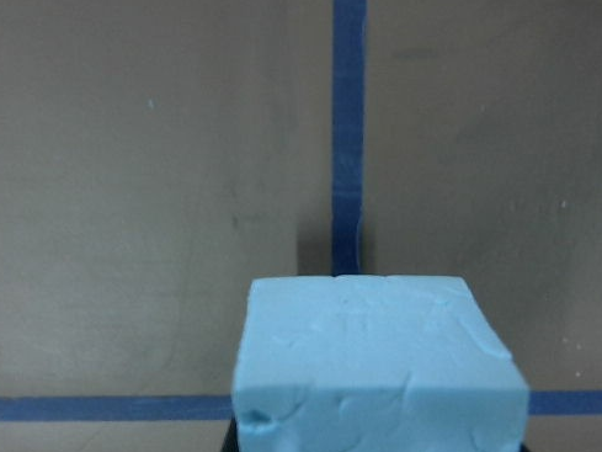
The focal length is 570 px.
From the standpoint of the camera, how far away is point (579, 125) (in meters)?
0.177

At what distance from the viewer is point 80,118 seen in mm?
180

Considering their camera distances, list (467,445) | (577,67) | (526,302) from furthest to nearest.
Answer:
(526,302) → (577,67) → (467,445)

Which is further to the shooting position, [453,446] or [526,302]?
[526,302]

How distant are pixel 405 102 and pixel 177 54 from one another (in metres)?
0.071

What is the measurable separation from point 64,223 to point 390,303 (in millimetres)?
111

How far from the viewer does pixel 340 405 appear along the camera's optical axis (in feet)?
0.371

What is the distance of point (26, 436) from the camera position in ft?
0.689

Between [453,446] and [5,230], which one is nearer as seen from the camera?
[453,446]

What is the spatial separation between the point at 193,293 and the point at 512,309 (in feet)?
0.359

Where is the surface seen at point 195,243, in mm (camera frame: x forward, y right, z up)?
(190, -35, -6)

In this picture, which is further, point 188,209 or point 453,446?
point 188,209

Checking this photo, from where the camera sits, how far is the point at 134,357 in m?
0.201

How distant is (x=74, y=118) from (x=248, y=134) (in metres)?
0.054

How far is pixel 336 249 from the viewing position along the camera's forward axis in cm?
19.0

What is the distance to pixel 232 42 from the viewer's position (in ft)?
0.568

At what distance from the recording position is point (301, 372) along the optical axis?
0.117m

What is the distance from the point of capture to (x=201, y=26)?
17.2 centimetres

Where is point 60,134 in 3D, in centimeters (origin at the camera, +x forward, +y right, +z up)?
(18.1, -7.5, 2.9)

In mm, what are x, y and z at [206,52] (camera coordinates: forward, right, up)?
(174, -29, 53)

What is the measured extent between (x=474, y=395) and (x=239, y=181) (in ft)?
0.336

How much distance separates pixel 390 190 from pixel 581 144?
0.063 meters

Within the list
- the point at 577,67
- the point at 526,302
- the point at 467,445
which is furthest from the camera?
the point at 526,302
